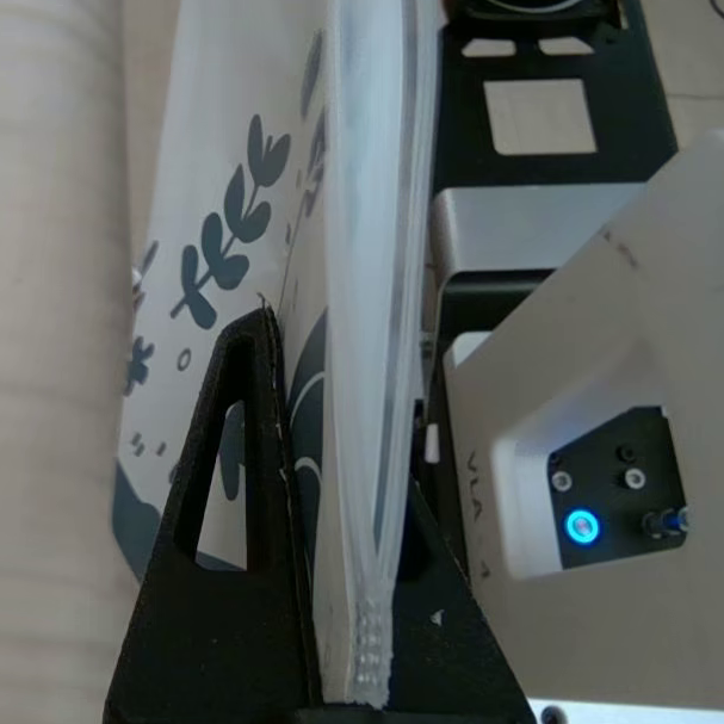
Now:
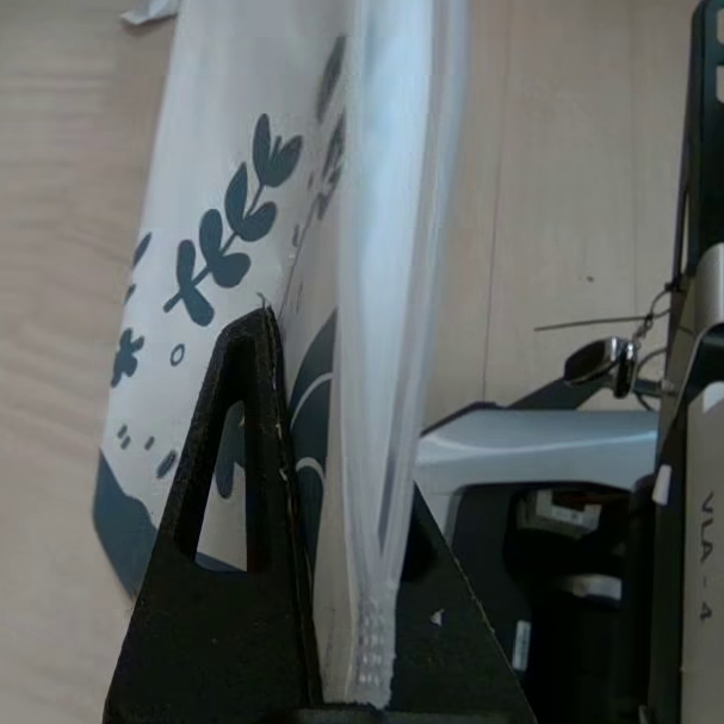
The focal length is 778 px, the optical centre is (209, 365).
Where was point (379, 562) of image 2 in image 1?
on the gripper
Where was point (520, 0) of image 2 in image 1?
out of view
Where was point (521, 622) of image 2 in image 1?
hidden
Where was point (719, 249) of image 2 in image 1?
[447, 195]
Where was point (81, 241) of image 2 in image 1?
out of view
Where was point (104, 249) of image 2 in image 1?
out of view
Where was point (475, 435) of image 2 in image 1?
hidden
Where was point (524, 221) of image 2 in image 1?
hidden
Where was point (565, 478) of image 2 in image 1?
hidden
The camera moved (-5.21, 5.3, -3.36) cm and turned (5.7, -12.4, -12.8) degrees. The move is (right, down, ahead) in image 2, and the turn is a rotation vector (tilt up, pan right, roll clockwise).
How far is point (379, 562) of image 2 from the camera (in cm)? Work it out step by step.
Match in image 1: it moves with the camera, so can't triangulate
Estimated depth ≈ 7.3 cm
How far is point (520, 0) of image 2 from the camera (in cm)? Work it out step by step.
Match in image 1: out of view, so can't triangulate
Estimated depth ≈ 135.2 cm
